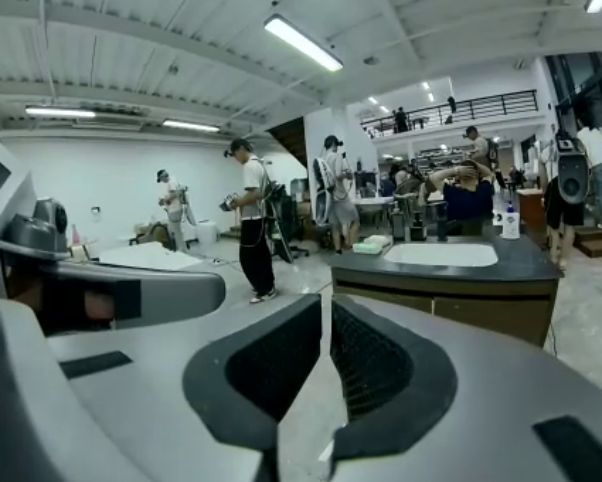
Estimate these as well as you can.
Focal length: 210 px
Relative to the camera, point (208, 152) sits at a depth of 17 ft.
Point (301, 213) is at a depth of 15 ft.
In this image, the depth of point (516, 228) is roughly 2 ft.
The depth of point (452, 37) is 5 ft.
